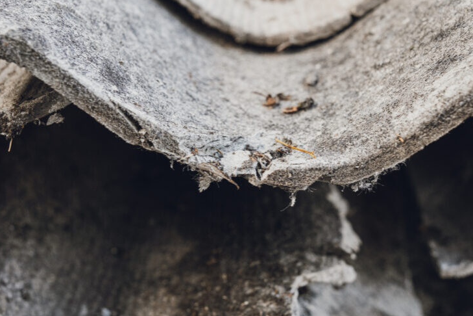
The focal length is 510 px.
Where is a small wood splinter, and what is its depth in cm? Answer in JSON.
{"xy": [296, 148], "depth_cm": 15.5}
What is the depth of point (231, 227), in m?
0.20
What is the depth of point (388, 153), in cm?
14.5
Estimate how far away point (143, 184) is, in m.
0.23
